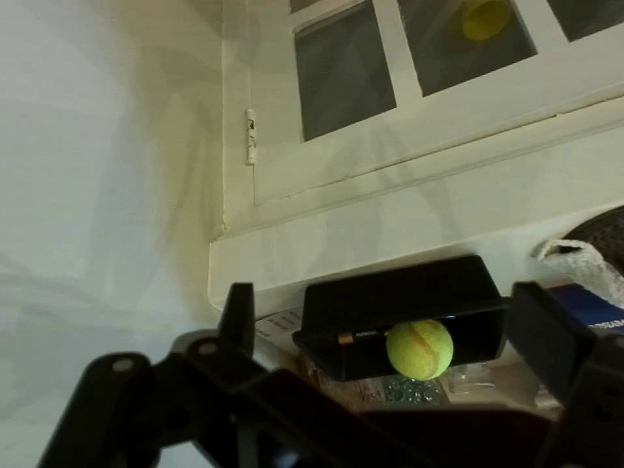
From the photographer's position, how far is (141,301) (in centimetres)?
34.2

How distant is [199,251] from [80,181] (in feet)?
0.46

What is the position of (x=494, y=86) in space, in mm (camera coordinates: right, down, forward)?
(165, -134, 441)

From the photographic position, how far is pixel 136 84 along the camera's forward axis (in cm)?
41.0

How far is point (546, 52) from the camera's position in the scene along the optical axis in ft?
1.43

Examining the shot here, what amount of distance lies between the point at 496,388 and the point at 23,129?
2.250ft

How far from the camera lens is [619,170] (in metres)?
0.35

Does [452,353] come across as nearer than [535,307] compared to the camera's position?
No

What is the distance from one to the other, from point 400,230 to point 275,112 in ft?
0.75

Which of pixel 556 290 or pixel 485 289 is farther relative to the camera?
pixel 556 290

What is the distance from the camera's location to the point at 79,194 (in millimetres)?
313

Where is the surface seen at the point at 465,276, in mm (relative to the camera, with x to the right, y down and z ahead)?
(117, 33, 369)

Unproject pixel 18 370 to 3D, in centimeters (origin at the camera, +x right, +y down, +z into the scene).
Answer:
(-15.1, 7.0, 24.0)

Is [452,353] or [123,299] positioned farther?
[452,353]

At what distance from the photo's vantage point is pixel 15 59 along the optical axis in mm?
291

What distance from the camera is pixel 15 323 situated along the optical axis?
0.25m

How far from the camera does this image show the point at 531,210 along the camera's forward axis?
1.165 ft

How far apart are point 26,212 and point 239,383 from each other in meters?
0.23

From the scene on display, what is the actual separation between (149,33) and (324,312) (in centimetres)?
31.5

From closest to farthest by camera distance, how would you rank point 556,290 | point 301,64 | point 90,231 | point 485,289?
1. point 90,231
2. point 485,289
3. point 556,290
4. point 301,64

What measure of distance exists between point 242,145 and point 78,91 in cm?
21.1

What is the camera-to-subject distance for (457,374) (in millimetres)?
557

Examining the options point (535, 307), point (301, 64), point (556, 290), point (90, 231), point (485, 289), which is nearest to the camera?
point (535, 307)
